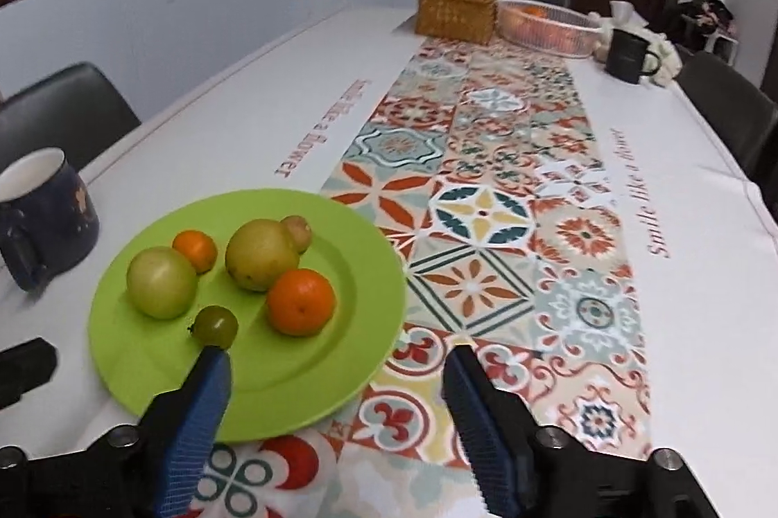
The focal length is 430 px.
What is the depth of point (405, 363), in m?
0.255
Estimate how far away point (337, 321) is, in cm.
27.3
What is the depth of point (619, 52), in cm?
65.1
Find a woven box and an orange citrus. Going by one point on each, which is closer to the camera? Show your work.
Woven box: at (452, 9), depth: about 75.3 cm
Orange citrus: at (301, 297), depth: about 25.2 cm
Compare the depths: 25.2 < 75.3
Closer to the camera: orange citrus
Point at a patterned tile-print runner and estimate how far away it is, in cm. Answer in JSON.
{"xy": [475, 165], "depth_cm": 42.3}
